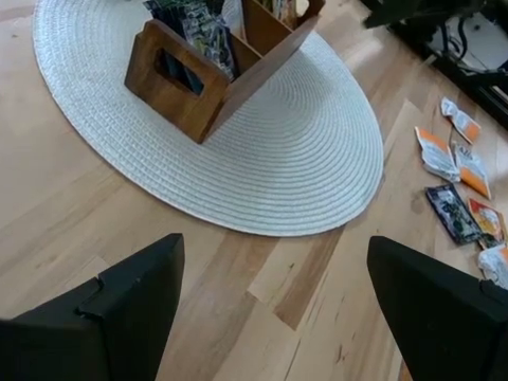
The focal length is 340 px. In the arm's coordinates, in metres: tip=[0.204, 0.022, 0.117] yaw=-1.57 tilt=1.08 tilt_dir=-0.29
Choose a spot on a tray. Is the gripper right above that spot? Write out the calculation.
Tray: at (211, 68)
Spot straight below the gripper: (169, 344)
Gap right in the image ≈ -0.018 m (as if seen from straight overhead; perspective puts the point's pixel right of the landing spot)
Gap up in the image ≈ 0.165 m
Image right, in the arm's axes = (cos(yaw), sin(yaw)) = (cos(-1.57), sin(-1.57)) = (0.001, -1.000)
Image up, in the arm's axes = (-sin(yaw), cos(yaw)) = (1.000, 0.001)
Move = gap right * image right + gap up * image up = -0.018 * (0.001, -1.000) + 0.165 * (1.000, 0.001) = (0.165, 0.018) m
Goal = tip + move = (0.204, 0.022) + (0.165, 0.018) = (0.369, 0.040) m
Distance to move = sqrt(0.165^2 + 0.018^2) = 0.166 m
Lined up (within 0.02 m)? 0.166 >= 0.02, so no
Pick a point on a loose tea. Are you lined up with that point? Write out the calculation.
Loose tea: at (454, 215)
Spot straight below the gripper: (169, 344)
Gap right in the image ≈ 0.310 m
Gap up in the image ≈ 0.175 m
Image right, in the arm's axes = (cos(yaw), sin(yaw)) = (cos(-1.57), sin(-1.57)) = (0.001, -1.000)
Image up, in the arm's axes = (-sin(yaw), cos(yaw)) = (1.000, 0.001)
Move = gap right * image right + gap up * image up = 0.310 * (0.001, -1.000) + 0.175 * (1.000, 0.001) = (0.175, -0.310) m
Goal = tip + move = (0.204, 0.022) + (0.175, -0.310) = (0.379, -0.288) m
Distance to move = sqrt(0.175^2 + (-0.310)^2) = 0.356 m
Lined up (within 0.02 m)? 0.356 >= 0.02, so no
